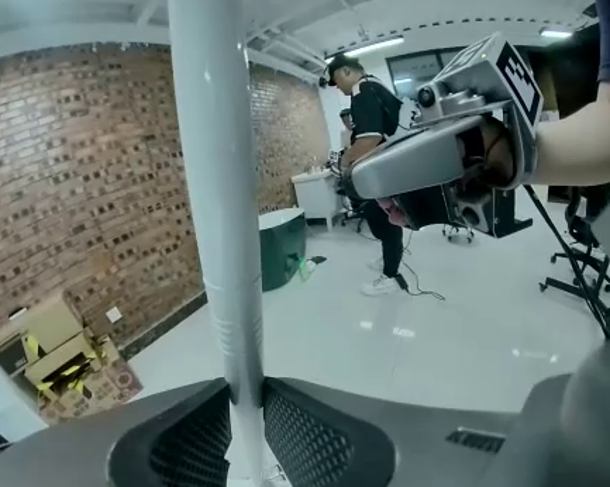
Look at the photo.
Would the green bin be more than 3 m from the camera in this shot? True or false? False
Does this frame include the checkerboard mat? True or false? False
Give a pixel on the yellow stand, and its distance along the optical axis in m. I don't see a yellow stand.
